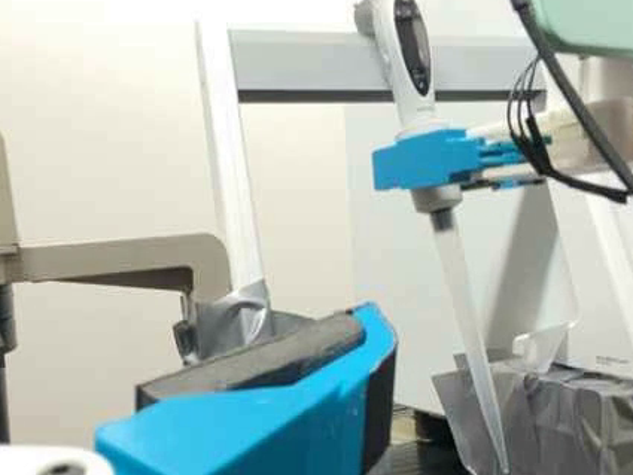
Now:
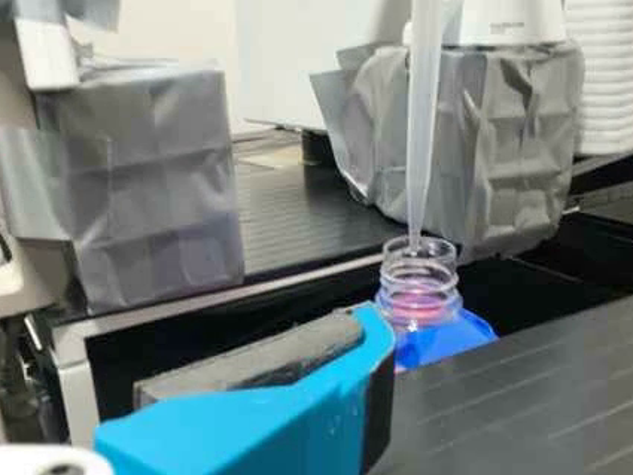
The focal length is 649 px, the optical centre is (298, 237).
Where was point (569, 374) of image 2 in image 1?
out of view
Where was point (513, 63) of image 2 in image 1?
[623, 398]
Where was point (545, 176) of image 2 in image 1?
out of view
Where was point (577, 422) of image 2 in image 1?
out of view
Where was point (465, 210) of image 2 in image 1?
out of view
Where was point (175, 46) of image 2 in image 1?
[286, 310]
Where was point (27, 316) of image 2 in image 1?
out of view
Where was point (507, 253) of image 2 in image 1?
out of view
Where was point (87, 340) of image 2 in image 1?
out of view
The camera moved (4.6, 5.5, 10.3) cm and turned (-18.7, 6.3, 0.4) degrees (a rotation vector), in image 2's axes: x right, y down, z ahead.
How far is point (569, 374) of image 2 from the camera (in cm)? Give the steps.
In image 1: out of view, so can't triangulate
Depth ≈ 25.5 cm
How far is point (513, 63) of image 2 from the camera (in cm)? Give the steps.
In image 1: (623, 398)
Lens distortion: small
Corrected for the turn = (623, 398) rotated by (18.7, -6.3, -0.4) degrees = (531, 178)
Parallax in y = 178 - 63 = 115 px
Pixels from centre = 178 - 237 = -59 px
Depth = (focal length · move down - pixels from centre · move ahead) / parallax = (649 · 5.5 - (-59) · 10.3) / 115 = (3569.5 - (-607.7)) / 115 = 4177.2 / 115 = 36.3 cm
